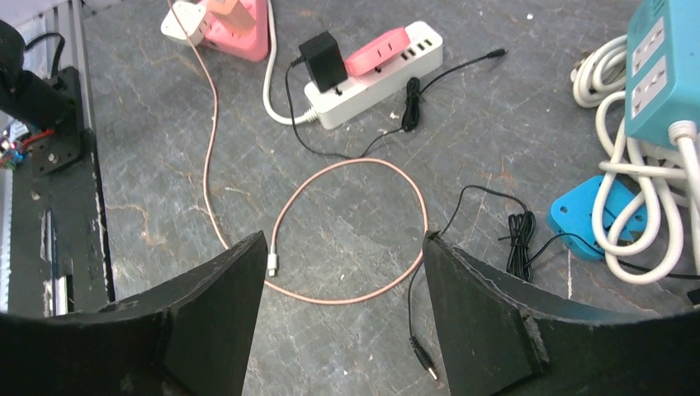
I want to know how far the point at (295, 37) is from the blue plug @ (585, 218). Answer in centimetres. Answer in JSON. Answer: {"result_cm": 40.3}
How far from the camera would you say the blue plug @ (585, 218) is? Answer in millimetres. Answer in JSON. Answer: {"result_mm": 288}
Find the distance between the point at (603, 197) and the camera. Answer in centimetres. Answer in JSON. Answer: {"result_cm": 28.3}
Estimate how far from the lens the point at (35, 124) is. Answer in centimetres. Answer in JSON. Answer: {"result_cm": 47.3}
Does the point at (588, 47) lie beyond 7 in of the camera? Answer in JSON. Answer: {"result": true}
